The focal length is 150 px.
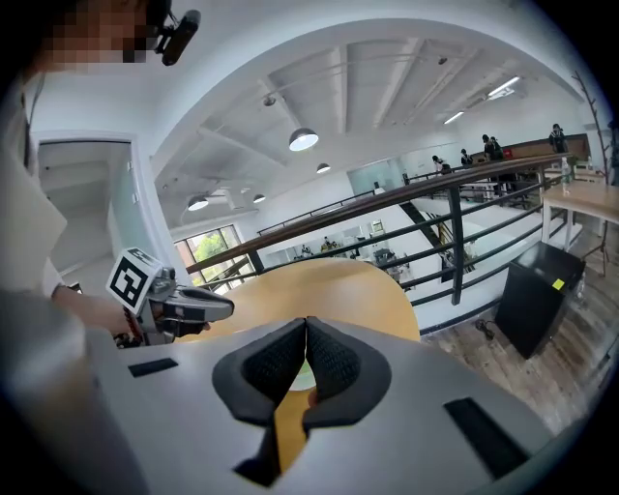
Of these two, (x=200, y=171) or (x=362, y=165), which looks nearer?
(x=200, y=171)

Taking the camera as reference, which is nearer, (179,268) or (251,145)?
(179,268)

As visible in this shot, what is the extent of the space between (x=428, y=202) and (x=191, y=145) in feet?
24.590

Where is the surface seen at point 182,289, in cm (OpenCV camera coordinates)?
(-23.2, 8.7, 21.1)

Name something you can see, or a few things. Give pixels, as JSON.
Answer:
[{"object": "dish", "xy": [302, 381]}]

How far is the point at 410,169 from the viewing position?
18.590ft

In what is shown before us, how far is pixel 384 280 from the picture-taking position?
0.432 meters

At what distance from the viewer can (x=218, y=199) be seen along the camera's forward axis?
3.865 meters

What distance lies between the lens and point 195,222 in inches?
164.02

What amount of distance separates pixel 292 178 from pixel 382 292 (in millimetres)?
6922

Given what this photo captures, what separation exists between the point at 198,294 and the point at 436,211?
19.729 ft

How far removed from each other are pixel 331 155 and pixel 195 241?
262.77 inches

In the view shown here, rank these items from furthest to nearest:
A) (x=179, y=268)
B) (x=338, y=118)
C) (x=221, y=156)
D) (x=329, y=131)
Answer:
(x=329, y=131), (x=338, y=118), (x=221, y=156), (x=179, y=268)

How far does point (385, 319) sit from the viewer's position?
29.8 cm

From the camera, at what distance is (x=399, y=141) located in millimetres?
5160

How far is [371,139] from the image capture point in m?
5.353

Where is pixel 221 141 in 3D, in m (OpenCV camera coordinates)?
(-2.291, -2.665, 3.065)

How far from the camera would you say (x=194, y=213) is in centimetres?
425.3
